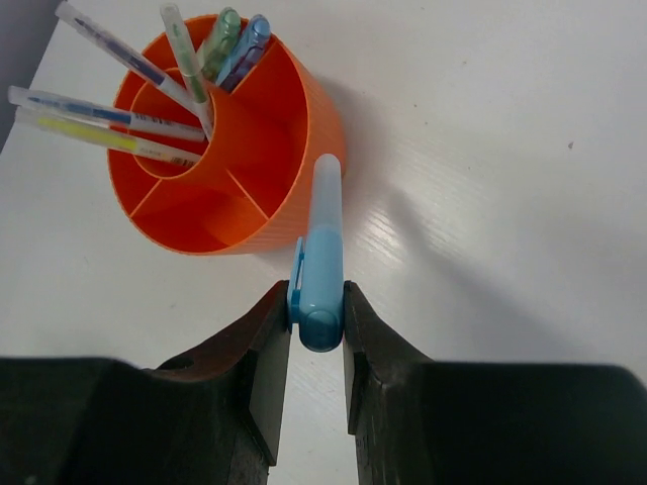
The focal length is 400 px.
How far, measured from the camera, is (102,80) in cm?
39.6

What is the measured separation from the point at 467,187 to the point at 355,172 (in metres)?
0.084

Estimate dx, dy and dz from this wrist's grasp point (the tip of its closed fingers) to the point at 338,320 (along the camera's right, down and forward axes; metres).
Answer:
(0.008, 0.007, -0.020)

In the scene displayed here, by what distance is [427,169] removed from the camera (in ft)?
0.958

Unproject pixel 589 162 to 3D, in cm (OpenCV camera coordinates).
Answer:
(16.9, -5.1, 25.8)

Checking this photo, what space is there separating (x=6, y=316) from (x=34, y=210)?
0.125 metres

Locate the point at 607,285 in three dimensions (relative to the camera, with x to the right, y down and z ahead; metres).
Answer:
(0.178, 0.030, 0.254)

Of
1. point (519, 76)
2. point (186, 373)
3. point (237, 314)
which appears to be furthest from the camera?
point (237, 314)

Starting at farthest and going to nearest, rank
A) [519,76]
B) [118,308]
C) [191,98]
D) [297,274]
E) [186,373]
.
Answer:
1. [118,308]
2. [519,76]
3. [191,98]
4. [297,274]
5. [186,373]

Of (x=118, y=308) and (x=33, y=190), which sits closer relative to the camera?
(x=118, y=308)

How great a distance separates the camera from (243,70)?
0.237 m

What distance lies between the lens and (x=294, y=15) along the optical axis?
32.8 centimetres

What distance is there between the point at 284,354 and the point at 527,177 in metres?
0.219

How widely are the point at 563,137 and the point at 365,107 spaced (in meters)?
0.141

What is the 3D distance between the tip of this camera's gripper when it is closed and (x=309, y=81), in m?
0.152

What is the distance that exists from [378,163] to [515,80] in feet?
0.360

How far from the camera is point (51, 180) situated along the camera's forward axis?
0.418m

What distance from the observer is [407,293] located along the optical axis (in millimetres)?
295

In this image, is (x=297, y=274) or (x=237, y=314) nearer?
(x=297, y=274)

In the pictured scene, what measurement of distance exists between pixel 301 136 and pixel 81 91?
0.870 feet

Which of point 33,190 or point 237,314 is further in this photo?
point 33,190

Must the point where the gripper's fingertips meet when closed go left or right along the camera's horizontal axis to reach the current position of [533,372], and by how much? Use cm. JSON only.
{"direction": "right", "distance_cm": 2.3}

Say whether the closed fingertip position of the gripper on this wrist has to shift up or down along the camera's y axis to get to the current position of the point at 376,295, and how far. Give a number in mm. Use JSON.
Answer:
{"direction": "down", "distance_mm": 24}

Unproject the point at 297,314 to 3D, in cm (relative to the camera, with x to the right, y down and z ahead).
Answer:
(-1.2, 2.5, 13.2)

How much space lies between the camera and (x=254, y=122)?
263mm

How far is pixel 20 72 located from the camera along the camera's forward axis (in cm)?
45.1

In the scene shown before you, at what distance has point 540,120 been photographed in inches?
10.55
